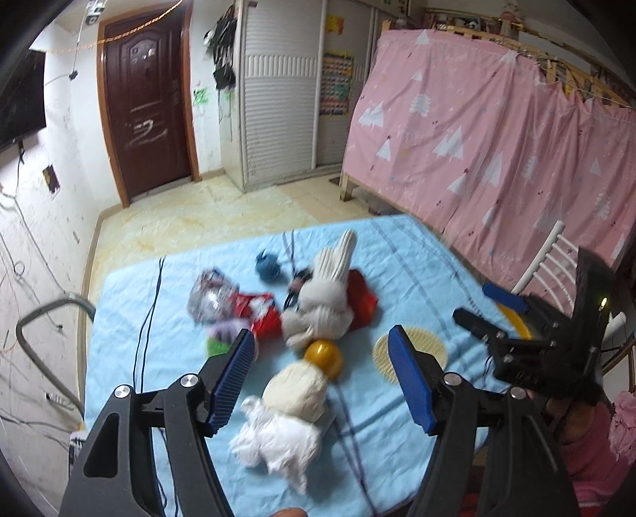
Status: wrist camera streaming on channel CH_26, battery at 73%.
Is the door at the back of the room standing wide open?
No, it's shut.
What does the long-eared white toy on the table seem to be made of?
Soft fabric or plush
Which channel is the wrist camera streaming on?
CH_26
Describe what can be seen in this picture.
Black grippers with blue pads reach toward a table with a light blue cover, holding a plush toy, wrappers and other small items, in a room with a door, a wardrobe and a curtained bed.
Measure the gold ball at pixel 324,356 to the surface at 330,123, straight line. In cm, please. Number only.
243.8
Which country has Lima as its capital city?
Lima is the capital of Peru.
